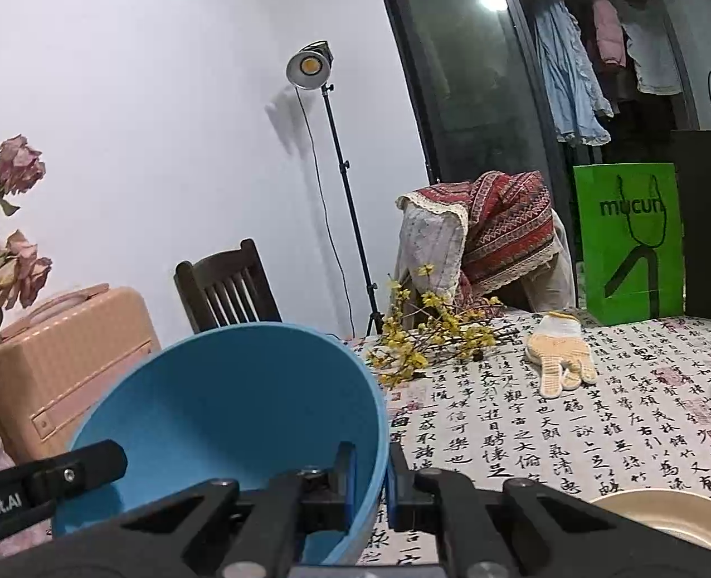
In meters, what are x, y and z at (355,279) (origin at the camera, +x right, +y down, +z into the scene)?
(-0.002, -0.045, 1.987)

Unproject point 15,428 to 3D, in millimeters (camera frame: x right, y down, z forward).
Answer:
(-440, 155, 374)

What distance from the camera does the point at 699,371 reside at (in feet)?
1.334

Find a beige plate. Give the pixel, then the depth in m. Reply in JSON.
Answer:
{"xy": [702, 526], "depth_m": 0.175}

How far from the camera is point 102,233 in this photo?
77.6cm

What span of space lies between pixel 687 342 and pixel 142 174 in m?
1.193

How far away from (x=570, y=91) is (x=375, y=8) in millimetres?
1352

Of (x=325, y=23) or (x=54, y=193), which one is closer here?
(x=54, y=193)

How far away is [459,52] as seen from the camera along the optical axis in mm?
1905

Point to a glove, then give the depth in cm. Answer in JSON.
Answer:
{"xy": [563, 353], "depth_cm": 52.8}

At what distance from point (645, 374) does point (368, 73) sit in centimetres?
187.3

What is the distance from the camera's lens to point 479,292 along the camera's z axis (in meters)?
1.234

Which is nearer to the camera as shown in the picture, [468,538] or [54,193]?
[468,538]

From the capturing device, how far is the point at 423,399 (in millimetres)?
537

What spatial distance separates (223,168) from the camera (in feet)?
4.370

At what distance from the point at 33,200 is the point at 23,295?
41.5 cm

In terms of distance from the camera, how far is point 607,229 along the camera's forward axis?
0.587 metres

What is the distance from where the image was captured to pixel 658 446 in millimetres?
311

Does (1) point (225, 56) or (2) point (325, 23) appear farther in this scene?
(2) point (325, 23)
